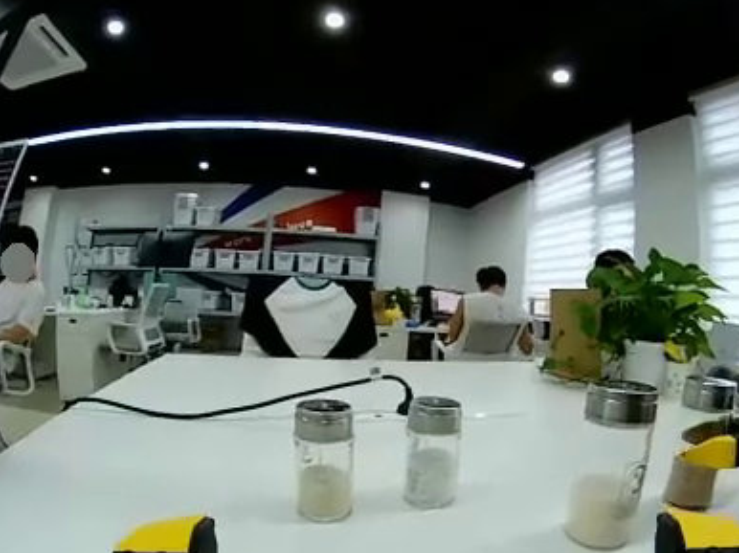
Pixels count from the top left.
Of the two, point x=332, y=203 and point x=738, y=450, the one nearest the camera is point x=738, y=450.
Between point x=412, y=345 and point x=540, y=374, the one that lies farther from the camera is point x=412, y=345.
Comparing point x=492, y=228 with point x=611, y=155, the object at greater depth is point x=492, y=228.
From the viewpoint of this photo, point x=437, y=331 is 3.1 metres away.
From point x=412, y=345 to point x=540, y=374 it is 2.1 metres.
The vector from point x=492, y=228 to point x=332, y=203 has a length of 2.2 metres.
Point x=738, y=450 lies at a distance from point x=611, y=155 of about 3.6 metres.
